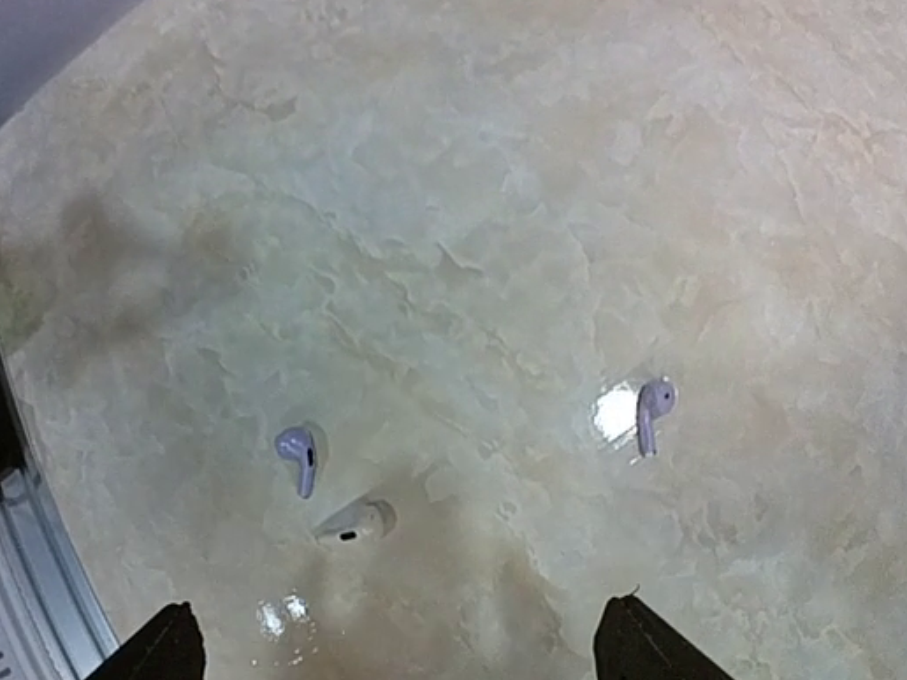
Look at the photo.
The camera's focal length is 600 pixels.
[request] Is the small lavender earbud at (658, 394) on the gripper's right or left side? Tell me briefly.
[reply] My answer: right.
